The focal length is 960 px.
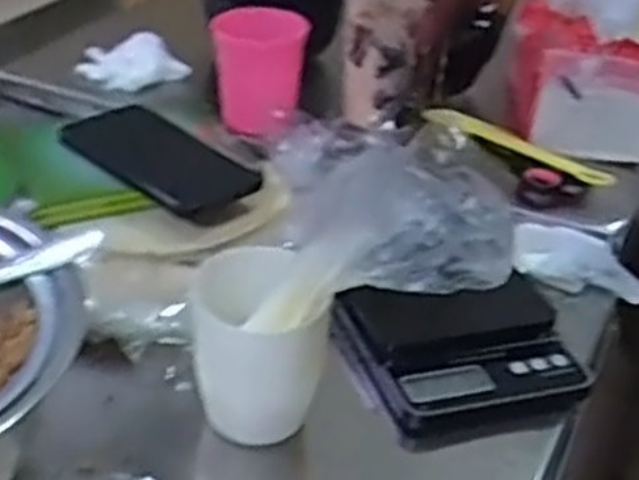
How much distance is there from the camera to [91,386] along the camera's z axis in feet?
1.857

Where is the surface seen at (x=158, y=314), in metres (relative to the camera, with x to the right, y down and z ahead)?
(-0.101, 0.046, 0.598)

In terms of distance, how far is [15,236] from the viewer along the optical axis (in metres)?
0.517

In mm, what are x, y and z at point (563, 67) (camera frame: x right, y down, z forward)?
(190, -134, 763)

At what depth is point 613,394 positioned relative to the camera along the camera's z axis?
4.968 feet

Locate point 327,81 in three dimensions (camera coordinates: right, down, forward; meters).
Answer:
(0.008, -0.161, 0.997)

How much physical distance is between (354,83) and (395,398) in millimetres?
320

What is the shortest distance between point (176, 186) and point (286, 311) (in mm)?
253

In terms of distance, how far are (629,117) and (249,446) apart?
427mm

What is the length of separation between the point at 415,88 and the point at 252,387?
0.373 meters

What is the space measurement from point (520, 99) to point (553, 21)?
0.303ft

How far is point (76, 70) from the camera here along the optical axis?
892 mm

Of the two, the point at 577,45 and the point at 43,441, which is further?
the point at 577,45

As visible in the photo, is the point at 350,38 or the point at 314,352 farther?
the point at 350,38

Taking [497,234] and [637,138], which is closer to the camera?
[497,234]

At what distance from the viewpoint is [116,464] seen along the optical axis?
52.0 centimetres

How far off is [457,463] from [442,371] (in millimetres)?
62

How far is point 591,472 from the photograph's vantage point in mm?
1536

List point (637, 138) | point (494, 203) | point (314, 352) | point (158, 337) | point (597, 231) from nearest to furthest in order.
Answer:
point (494, 203), point (314, 352), point (158, 337), point (597, 231), point (637, 138)

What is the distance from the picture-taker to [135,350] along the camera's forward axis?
58.7cm

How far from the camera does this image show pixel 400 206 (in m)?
0.470

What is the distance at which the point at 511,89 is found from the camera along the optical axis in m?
0.889

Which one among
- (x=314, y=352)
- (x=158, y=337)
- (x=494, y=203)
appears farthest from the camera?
(x=158, y=337)
